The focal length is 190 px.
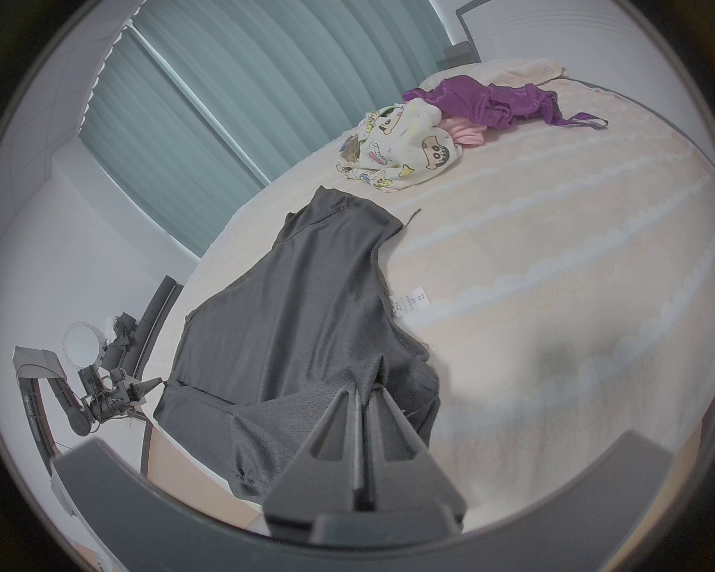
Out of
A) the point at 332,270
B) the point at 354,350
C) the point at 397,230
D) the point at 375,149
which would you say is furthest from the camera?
the point at 375,149

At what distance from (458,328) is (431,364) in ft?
0.10

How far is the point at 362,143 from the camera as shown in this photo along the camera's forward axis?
329 millimetres

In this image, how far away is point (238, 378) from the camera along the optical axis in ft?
0.68

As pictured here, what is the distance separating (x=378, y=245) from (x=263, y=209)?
0.71 meters

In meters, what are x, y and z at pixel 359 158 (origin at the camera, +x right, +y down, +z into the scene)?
(0.004, -0.245, 0.329)

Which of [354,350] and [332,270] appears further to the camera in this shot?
[332,270]

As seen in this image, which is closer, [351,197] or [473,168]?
[473,168]

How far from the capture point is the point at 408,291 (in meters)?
0.16

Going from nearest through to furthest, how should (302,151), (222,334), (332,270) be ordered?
(332,270)
(222,334)
(302,151)

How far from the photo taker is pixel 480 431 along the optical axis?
0.08 meters

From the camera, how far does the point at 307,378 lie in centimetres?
16.0

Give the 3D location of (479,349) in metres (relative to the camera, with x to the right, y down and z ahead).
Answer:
(0.078, 0.040, 0.106)

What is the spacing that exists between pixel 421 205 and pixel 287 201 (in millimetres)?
486

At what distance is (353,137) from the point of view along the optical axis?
13.33 inches

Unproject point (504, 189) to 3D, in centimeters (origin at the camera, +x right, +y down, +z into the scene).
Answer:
(15.9, -10.4, 16.4)

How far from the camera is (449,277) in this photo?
0.15m

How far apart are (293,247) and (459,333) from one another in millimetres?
268

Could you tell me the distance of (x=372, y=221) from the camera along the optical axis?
22.4 cm

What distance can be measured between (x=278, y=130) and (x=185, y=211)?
1.38 m

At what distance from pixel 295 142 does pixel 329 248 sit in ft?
5.08

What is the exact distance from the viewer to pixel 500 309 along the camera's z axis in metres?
0.11

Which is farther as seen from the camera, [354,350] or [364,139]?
[364,139]
